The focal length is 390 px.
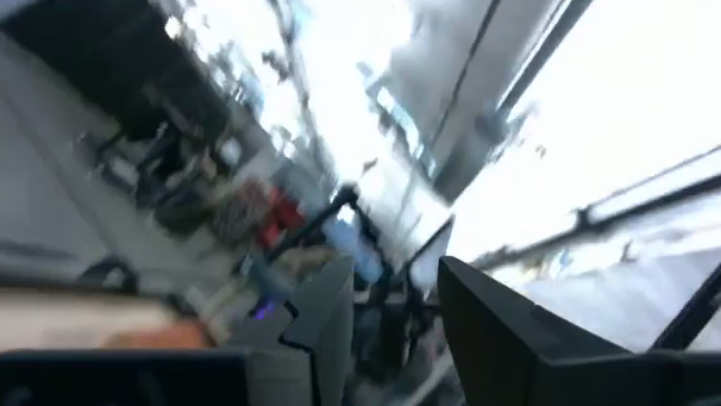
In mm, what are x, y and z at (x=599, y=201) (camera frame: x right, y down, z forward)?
(1248, -6, 1994)

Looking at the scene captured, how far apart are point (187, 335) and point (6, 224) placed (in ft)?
6.93

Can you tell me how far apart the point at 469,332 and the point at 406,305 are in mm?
601

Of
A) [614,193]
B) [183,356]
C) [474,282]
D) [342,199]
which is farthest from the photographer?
[614,193]

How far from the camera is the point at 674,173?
4.825ft

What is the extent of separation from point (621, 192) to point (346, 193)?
1382 mm

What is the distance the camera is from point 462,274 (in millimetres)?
90

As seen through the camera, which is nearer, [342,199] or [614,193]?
[342,199]

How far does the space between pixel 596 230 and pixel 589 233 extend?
0.08 meters

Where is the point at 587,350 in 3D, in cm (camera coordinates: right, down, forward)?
(3.4, 2.2, 5.7)

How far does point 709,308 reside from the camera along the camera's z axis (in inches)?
28.77

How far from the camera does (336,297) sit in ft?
0.25

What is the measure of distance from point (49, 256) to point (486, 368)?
9.120 feet

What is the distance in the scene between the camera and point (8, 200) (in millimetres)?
2253

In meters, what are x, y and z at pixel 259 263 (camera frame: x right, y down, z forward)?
(-0.312, 0.188, 1.196)

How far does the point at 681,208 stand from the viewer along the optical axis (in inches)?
57.95

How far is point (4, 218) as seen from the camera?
2093mm

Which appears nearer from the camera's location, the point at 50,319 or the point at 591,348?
the point at 591,348

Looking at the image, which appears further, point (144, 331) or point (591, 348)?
point (144, 331)

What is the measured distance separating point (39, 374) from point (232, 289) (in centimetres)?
136.3

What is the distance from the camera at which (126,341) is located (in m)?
0.53

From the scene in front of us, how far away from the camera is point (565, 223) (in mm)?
2358

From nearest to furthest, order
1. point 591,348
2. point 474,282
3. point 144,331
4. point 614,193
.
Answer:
point 591,348 < point 474,282 < point 144,331 < point 614,193
